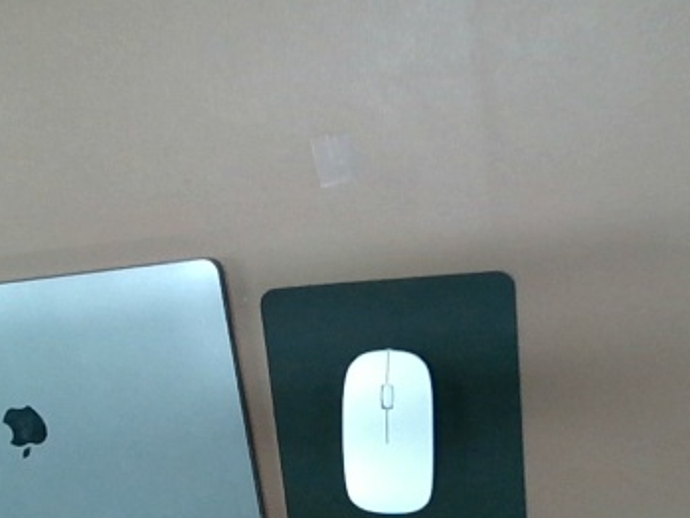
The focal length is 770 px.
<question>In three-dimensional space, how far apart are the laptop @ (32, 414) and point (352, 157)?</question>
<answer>278mm</answer>
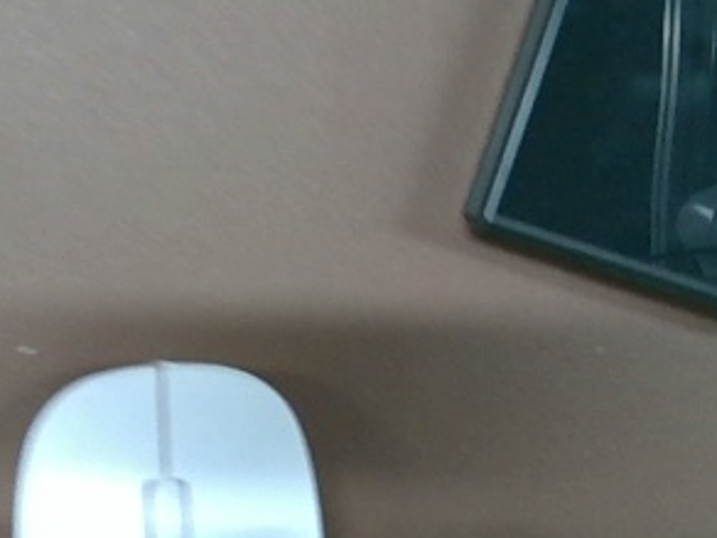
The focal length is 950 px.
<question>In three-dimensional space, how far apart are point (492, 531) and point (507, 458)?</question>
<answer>16mm</answer>
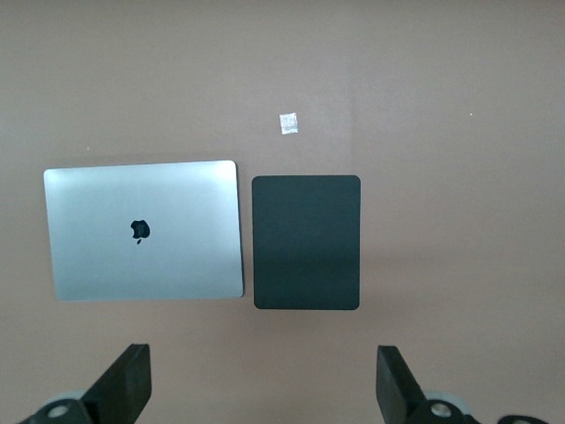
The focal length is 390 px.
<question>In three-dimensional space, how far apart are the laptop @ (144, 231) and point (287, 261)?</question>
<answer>225mm</answer>
